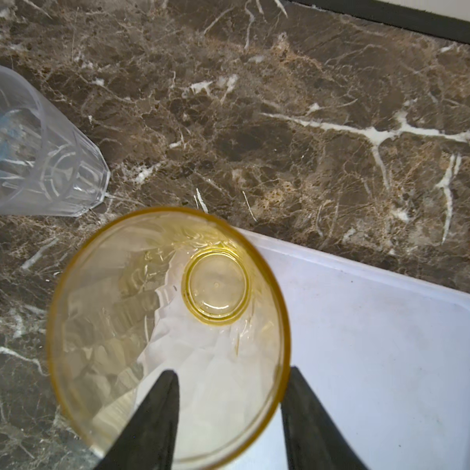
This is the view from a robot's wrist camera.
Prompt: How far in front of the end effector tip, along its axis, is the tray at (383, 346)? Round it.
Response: 0.09 metres

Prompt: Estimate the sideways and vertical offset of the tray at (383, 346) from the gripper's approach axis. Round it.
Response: right by 0.13 metres and down by 0.09 metres

